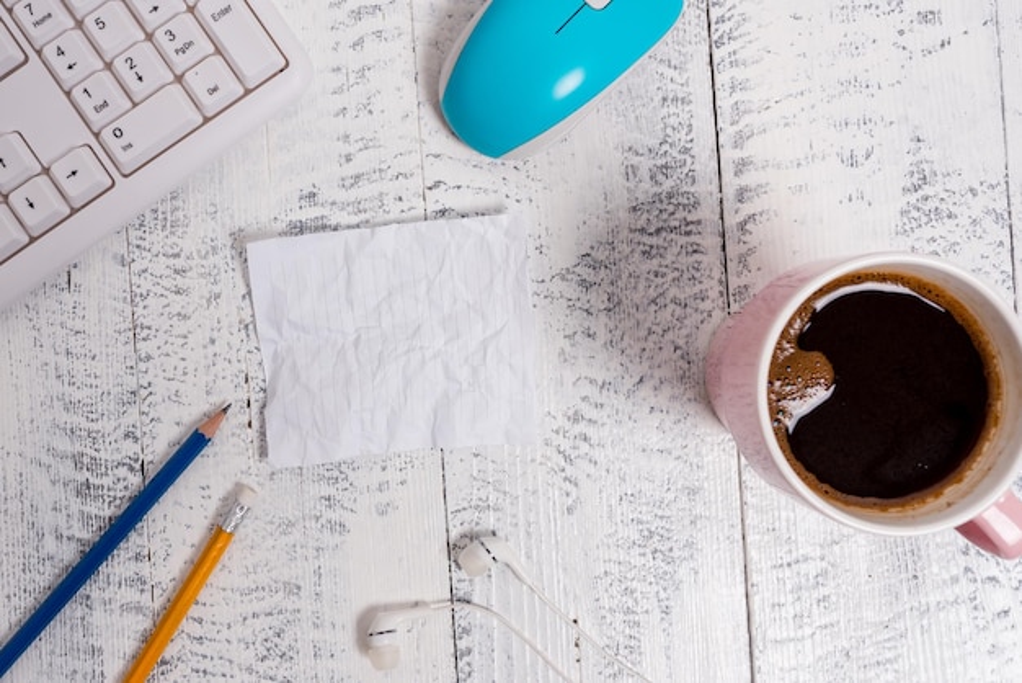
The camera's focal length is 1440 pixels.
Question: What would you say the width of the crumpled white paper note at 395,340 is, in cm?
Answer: Close to 10.5 centimeters.

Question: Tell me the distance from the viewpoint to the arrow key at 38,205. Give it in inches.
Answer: Roughly 19.8 inches.

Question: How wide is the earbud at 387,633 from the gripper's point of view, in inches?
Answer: Roughly 0.6 inches.

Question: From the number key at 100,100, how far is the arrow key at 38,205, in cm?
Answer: Around 4.2 centimeters, point to point.

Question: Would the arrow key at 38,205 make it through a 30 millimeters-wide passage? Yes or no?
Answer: Yes

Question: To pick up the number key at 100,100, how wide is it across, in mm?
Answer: Probably around 17 millimeters.

